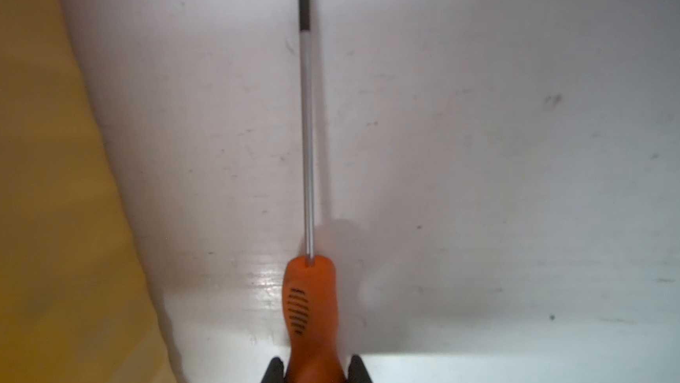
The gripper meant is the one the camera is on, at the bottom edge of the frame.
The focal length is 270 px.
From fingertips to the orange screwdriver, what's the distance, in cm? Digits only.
1.8
